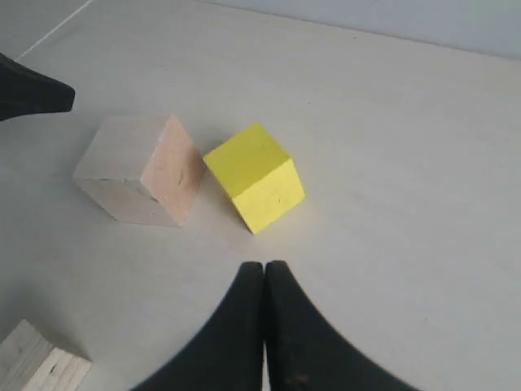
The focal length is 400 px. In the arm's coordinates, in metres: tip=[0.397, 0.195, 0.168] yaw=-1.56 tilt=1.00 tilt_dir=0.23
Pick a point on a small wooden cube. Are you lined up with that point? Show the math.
Small wooden cube: at (140, 169)
Going straight down, the gripper lands at: (348, 388)
Gap right in the picture ≈ -0.148 m
Gap up in the picture ≈ 0.164 m
Picture right, in the arm's axes = (cos(yaw), sin(yaw)) = (cos(-1.56), sin(-1.56)) = (0.011, -1.000)
Picture up, in the arm's axes = (-sin(yaw), cos(yaw)) = (1.000, 0.011)
Move = gap right × picture right + gap up × picture up = -0.148 × (0.011, -1.000) + 0.164 × (1.000, 0.011) = (0.162, 0.150) m
New position = tip + move = (0.397, 0.195) + (0.162, 0.150) = (0.559, 0.345) m
Distance to move = √(0.162² + 0.150²) = 0.221 m
Lined up (within 0.02 m)? 0.221 ≥ 0.02, so no
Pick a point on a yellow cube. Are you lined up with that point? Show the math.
Yellow cube: at (256, 171)
Going straight down, the gripper lands at: (348, 388)
Gap right in the picture ≈ -0.049 m
Gap up in the picture ≈ 0.152 m
Picture right, in the arm's axes = (cos(yaw), sin(yaw)) = (cos(-1.56), sin(-1.56)) = (0.011, -1.000)
Picture up, in the arm's axes = (-sin(yaw), cos(yaw)) = (1.000, 0.011)
Move = gap right × picture right + gap up × picture up = -0.049 × (0.011, -1.000) + 0.152 × (1.000, 0.011) = (0.151, 0.051) m
New position = tip + move = (0.397, 0.195) + (0.151, 0.051) = (0.548, 0.246) m
Distance to move = √(0.151² + 0.051²) = 0.159 m
Lined up (within 0.02 m)? 0.159 ≥ 0.02, so no
